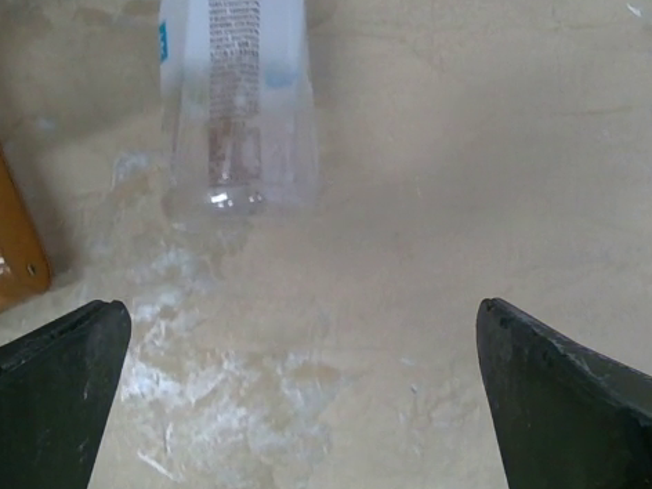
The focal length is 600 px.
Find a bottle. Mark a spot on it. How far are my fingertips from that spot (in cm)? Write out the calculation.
Where the fingertips would meet: pixel (299, 311), depth ~ 14.8 cm
Bottle: pixel (232, 29), depth ~ 22.7 cm
Ahead = object depth - fingertip depth = 22.7 - 14.8 = 7.9 cm
Right of the fingertips ~ -2.9 cm
Down from the fingertips ~ -9.5 cm
Total distance = sqrt(ahead**2 + right**2 + down**2) = sqrt(7.9**2 + (-2.9)**2 + (-9.5)**2) = 12.7 cm
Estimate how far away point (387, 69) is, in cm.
28.9
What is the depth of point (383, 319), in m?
0.277
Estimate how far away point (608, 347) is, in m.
0.277
